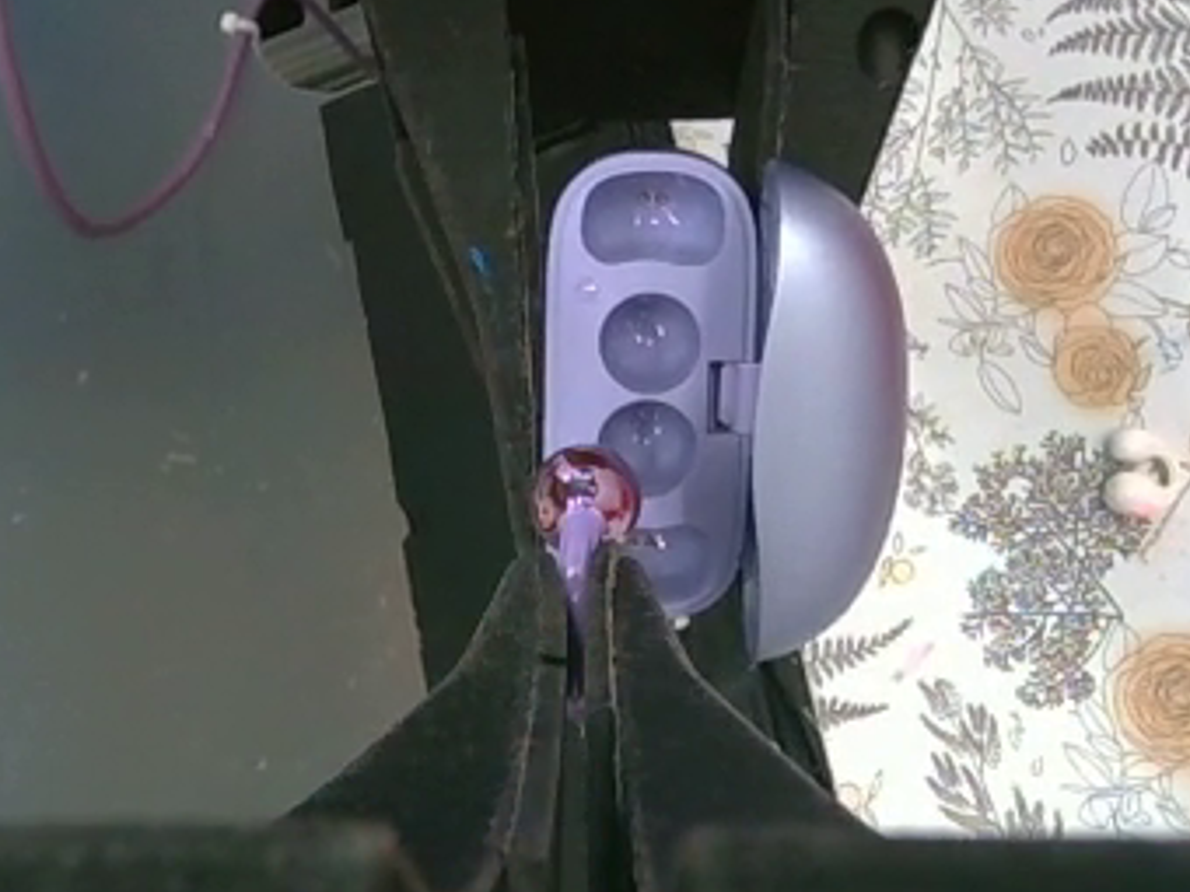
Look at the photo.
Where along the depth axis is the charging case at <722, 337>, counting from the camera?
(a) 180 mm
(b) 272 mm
(a)
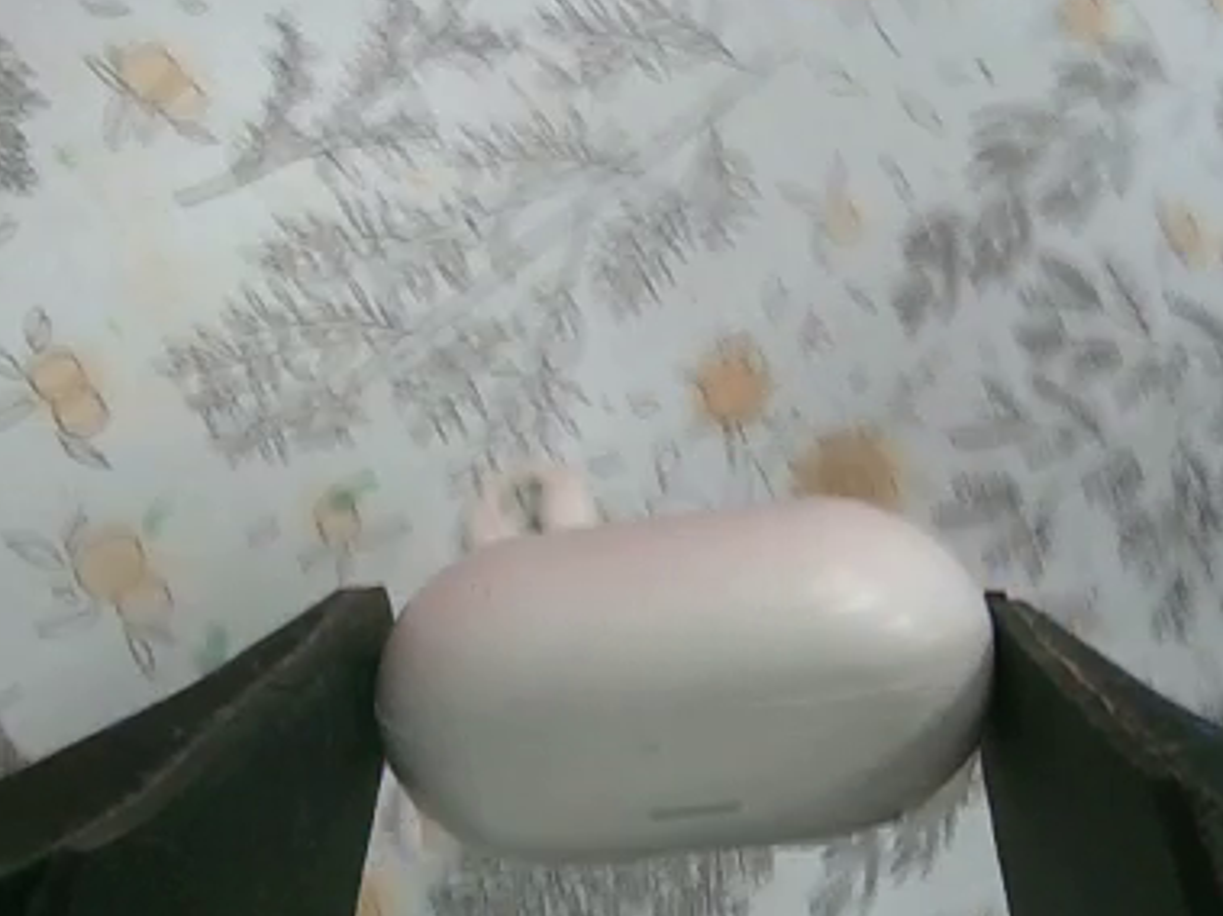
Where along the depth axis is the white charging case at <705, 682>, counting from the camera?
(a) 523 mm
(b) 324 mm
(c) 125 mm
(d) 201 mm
(c)
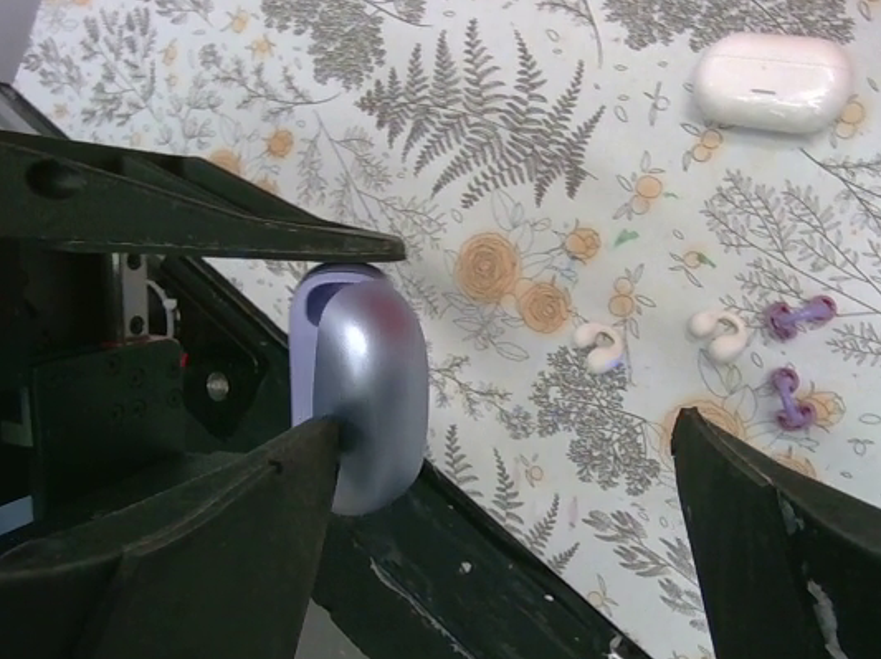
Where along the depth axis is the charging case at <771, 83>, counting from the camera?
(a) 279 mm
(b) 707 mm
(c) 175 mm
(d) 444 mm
(a)
